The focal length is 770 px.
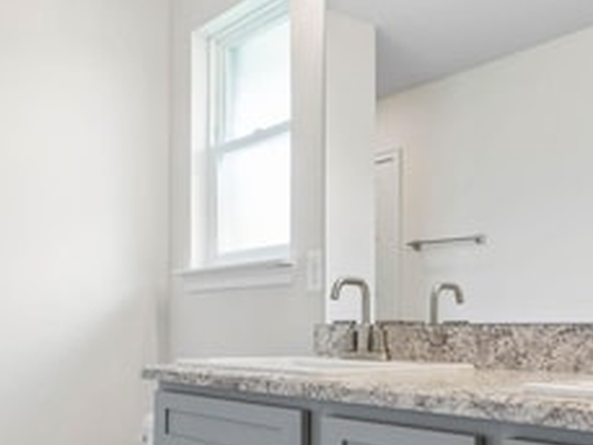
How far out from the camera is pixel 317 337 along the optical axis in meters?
2.26

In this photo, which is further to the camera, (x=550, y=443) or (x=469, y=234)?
(x=469, y=234)

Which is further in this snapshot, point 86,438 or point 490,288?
point 86,438

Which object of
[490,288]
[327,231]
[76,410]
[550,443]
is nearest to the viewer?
[550,443]

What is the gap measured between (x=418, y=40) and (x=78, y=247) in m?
1.46

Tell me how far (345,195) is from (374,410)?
1012mm

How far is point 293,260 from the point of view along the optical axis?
239 centimetres

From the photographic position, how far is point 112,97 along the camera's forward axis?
2964 millimetres

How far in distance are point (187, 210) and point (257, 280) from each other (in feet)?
1.77

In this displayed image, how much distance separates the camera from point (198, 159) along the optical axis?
9.62ft

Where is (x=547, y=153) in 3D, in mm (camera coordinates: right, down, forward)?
(548, -142, 1710)

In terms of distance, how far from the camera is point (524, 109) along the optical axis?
1.77m

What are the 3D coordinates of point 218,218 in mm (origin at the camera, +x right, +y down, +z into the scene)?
(-293, -4, 2909)

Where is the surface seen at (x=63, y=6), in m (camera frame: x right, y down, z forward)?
(-0.85, -0.77, 2.89)

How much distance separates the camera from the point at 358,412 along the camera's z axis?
130 cm

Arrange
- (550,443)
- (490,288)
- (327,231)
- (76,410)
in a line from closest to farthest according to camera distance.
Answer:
(550,443) → (490,288) → (327,231) → (76,410)

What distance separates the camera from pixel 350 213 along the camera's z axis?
2.19 metres

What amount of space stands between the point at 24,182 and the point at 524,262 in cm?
178

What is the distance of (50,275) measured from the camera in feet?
8.97

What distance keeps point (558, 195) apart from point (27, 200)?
1833 millimetres

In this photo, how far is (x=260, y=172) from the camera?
2.77 m

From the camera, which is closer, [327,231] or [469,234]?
[469,234]

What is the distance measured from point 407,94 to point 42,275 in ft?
4.80
